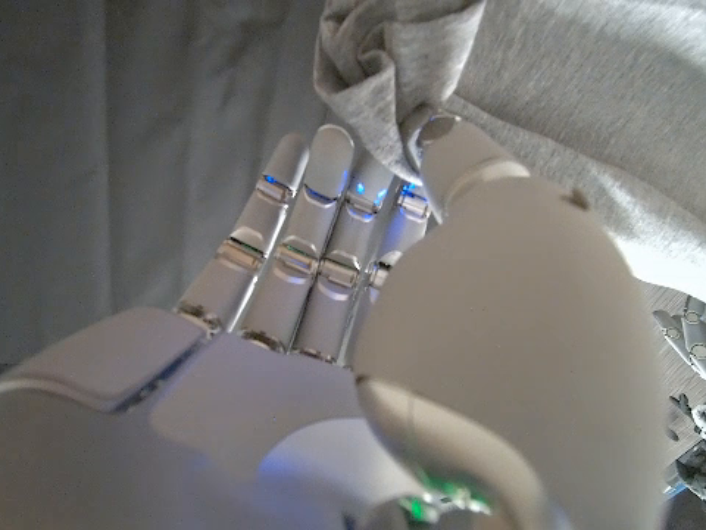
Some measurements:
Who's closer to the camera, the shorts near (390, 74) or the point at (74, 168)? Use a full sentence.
Depth-wise, of the shorts near (390, 74) and the point at (74, 168), the nearer is the shorts near (390, 74).

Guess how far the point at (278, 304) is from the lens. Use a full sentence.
The range from the camera to the point at (278, 304) is 10.9 centimetres.

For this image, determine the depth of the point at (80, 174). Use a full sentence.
The distance between the lens and the point at (80, 174) is 45.1 centimetres.

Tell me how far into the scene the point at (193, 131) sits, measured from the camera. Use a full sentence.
The point at (193, 131) lies at roughly 47.3 centimetres from the camera.

